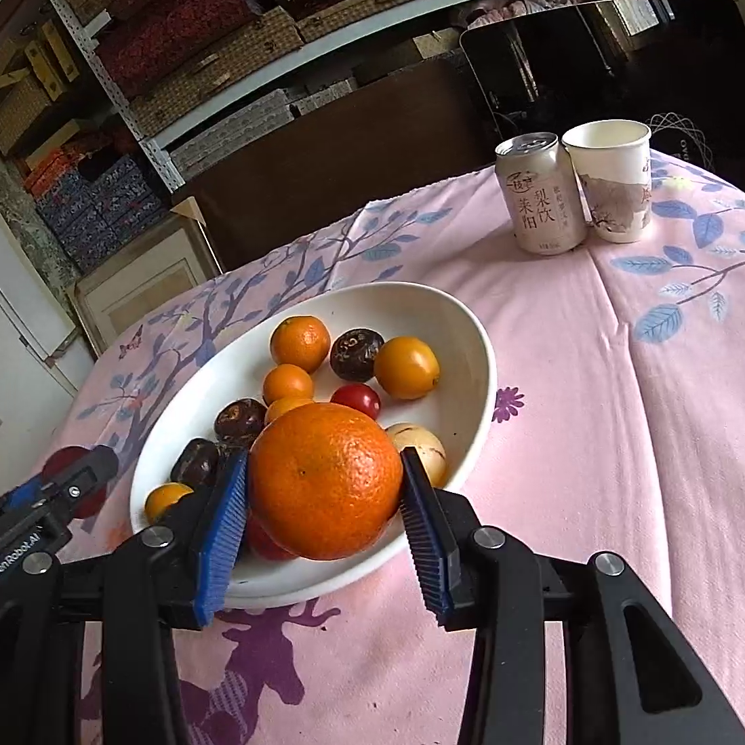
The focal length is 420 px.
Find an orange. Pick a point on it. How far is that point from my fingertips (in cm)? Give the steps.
Where the fingertips would meet: at (329, 468), depth: about 12.9 cm
Orange: at (324, 467), depth: about 10.0 cm
Ahead = object depth - fingertip depth = 10.0 - 12.9 = -2.9 cm
Right of the fingertips: about -0.1 cm
Down from the fingertips: about -0.9 cm
Straight-line distance = sqrt(ahead^2 + right^2 + down^2) = sqrt((-2.9)^2 + (-0.1)^2 + (-0.9)^2) = 3.0 cm
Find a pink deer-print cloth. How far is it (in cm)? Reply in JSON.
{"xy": [678, 415], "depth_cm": 14.9}
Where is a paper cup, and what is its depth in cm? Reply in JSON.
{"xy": [611, 152], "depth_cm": 21.1}
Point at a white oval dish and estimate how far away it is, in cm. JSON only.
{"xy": [456, 409], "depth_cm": 22.1}
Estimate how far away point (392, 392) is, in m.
0.241
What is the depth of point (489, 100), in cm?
80.8
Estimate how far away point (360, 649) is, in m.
0.153
